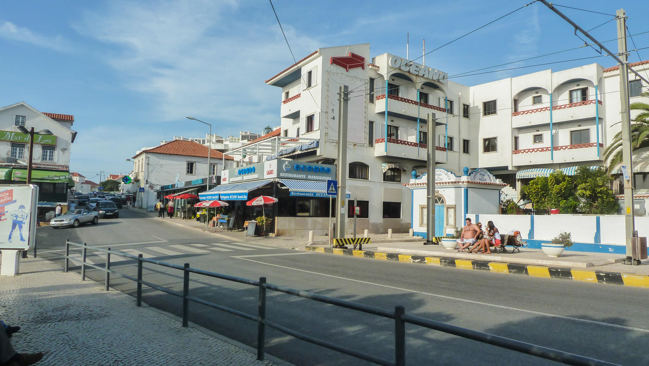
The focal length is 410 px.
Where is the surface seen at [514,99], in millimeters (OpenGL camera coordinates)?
(16189, 7117, -34688)

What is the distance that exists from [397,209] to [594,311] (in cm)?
2630

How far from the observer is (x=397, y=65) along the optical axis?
31.8m

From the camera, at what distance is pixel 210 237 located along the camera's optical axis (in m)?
24.3

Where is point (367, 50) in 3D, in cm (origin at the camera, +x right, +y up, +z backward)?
(332, 1031, -3173)

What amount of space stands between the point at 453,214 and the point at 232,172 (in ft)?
62.9

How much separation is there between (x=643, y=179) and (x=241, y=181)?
93.6 ft

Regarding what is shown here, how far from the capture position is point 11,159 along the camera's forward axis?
2214cm

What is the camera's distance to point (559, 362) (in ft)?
7.18

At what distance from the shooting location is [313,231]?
2598cm

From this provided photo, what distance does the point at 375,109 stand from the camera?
104 ft

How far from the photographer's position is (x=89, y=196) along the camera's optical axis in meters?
69.8

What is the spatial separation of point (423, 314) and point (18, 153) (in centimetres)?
4937

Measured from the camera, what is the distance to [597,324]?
6.02 meters

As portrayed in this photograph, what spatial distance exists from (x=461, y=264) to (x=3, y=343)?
12108 mm

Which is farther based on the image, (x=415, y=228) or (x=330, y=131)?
(x=330, y=131)

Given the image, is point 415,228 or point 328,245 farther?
point 415,228

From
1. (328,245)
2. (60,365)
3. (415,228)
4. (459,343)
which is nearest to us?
(60,365)

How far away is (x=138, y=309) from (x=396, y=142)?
26.6 m

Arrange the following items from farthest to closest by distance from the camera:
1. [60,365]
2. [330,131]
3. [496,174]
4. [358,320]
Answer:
[496,174] → [330,131] → [358,320] → [60,365]

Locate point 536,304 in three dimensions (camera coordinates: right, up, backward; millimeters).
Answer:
(3866, -2214, -7418)

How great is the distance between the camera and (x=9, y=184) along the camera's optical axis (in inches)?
414

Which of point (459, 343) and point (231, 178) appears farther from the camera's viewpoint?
point (231, 178)
